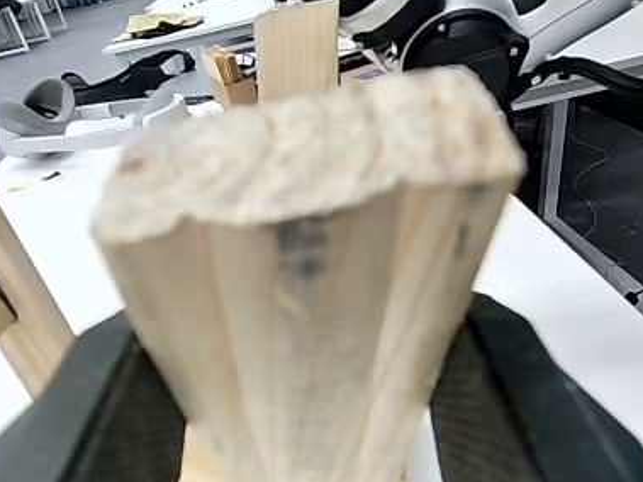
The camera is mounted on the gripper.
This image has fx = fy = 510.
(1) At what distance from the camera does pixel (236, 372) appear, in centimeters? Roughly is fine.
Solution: It's about 7 cm away.
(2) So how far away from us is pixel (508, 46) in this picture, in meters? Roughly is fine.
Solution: Estimated at 0.32 m.
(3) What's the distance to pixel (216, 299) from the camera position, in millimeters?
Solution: Estimated at 60 mm.
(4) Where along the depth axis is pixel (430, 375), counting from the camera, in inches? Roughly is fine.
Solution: 3 in.
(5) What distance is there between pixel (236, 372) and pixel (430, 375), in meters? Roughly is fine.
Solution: They're about 0.03 m apart.
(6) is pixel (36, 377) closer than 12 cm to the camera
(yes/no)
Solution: no
